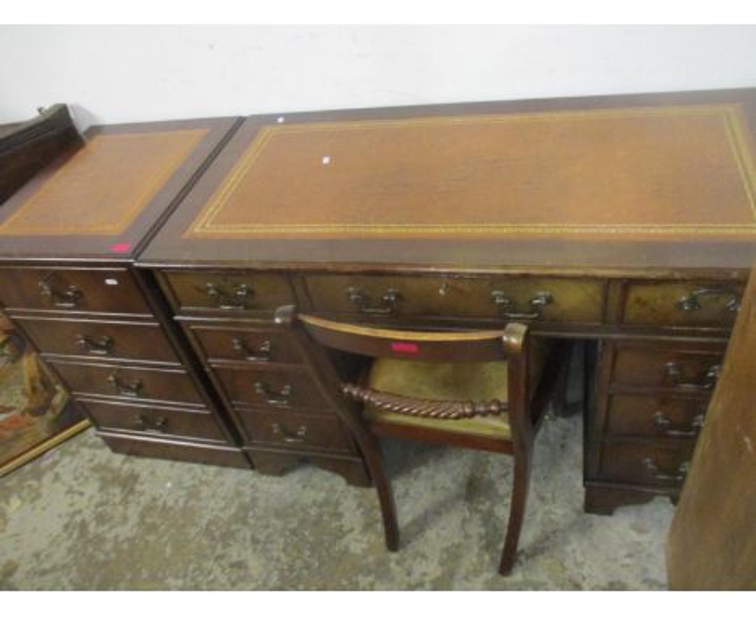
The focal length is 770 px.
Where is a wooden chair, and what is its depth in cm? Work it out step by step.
Position in the image: (440, 399)
Edges: (310, 348), (533, 432)
Size in pixels = √((533 - 310)² + (432 - 348)²) = 238 px
Real size ≈ 57.4 cm
Distance from the camera = focal length × real size / size in pixels = 770 × 57.4 / 238 = 185.7 cm
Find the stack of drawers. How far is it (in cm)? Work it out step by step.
Position in the image: (655, 388)
Edges: (611, 512), (692, 281)
Size in pixels = √((692 - 611)² + (512 - 281)²) = 245 px
Real size ≈ 59.0 cm
Distance from the camera = focal length × real size / size in pixels = 770 × 59.0 / 245 = 185.4 cm
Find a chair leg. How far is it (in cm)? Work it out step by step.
Position in the image: (516, 512)
Edges: (504, 575), (527, 453)
Size in pixels = √((527 - 504)² + (575 - 453)²) = 124 px
Real size ≈ 32.0 cm
Distance from the camera = focal length × real size / size in pixels = 770 × 32.0 / 124 = 198.7 cm
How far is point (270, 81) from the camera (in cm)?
225.9
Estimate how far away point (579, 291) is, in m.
1.671
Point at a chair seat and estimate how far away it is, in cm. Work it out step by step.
Position in the image: (441, 390)
Edges: (367, 383), (506, 401)
Size in pixels = √((506 - 367)² + (401 - 383)²) = 140 px
Real size ≈ 35.9 cm
Distance from the camera = focal length × real size / size in pixels = 770 × 35.9 / 140 = 197.4 cm
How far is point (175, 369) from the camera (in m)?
2.222
